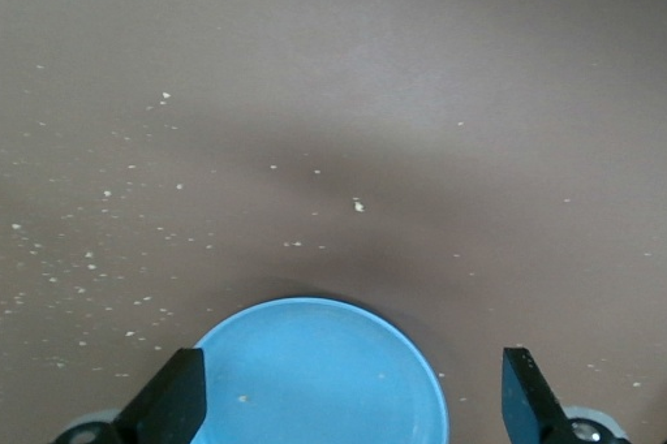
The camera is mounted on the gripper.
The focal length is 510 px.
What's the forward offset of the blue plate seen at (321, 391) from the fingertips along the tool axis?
Around 19.6 cm.

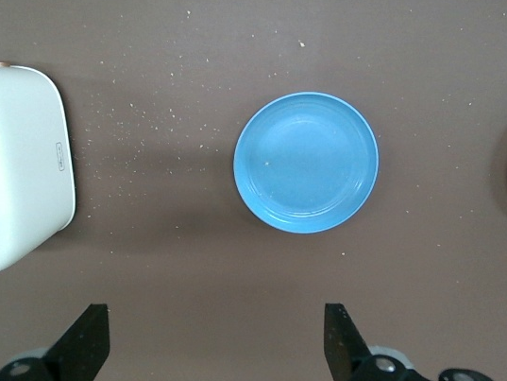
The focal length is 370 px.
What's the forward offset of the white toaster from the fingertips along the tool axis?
Around 20.8 cm.

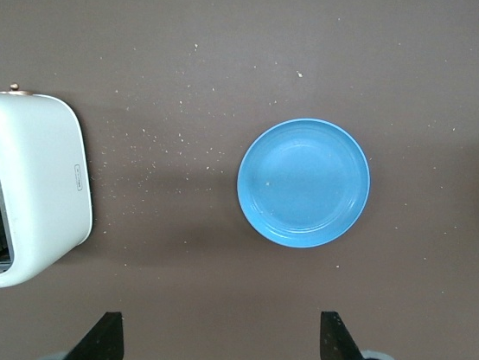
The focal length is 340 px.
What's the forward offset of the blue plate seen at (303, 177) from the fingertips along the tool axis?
Around 35.8 cm.

